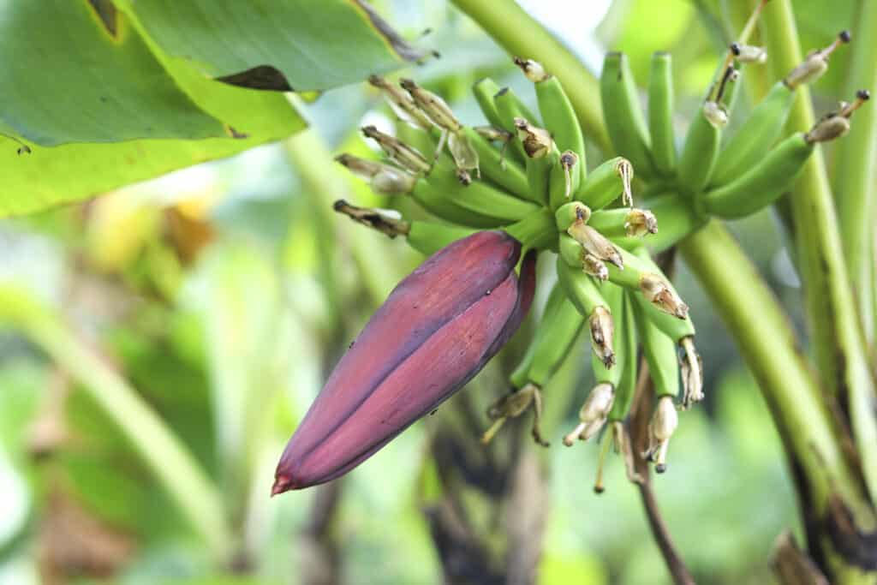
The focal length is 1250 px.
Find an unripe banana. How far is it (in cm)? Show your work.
Pixel: (401, 227)
Endpoints: (332, 208), (471, 234)
Size in pixels = √((471 − 332)² + (234 − 208)²) = 141 px
Real size ≈ 9.3 cm
Distance = focal length × real size / size in pixels = 1250 × 9.3 / 141 = 82.4 cm
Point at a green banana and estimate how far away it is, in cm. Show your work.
Pixel: (678, 337)
Endpoints: (640, 248), (701, 399)
Size in pixels = √((701 − 640)² + (399 − 248)²) = 163 px
Real size ≈ 9.8 cm
Distance = focal length × real size / size in pixels = 1250 × 9.8 / 163 = 75.2 cm
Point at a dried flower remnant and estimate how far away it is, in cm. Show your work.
Pixel: (661, 432)
Endpoints: (655, 470), (667, 396)
Size in pixels = √((667 − 655)² + (470 − 396)²) = 75 px
Real size ≈ 4.6 cm
Distance = focal length × real size / size in pixels = 1250 × 4.6 / 75 = 76.7 cm
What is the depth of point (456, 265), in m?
0.729
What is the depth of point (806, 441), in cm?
91.8
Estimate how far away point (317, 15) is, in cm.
83.1
